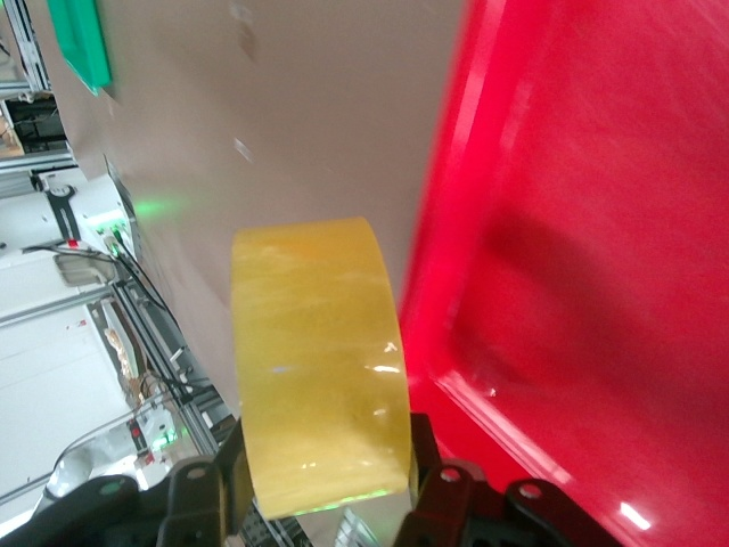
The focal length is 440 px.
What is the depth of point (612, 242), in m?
0.198
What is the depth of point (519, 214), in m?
0.232
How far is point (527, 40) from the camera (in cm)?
19.5
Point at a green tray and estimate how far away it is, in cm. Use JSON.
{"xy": [74, 17], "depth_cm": 79.2}
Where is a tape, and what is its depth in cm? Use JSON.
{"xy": [322, 382], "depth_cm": 11.9}
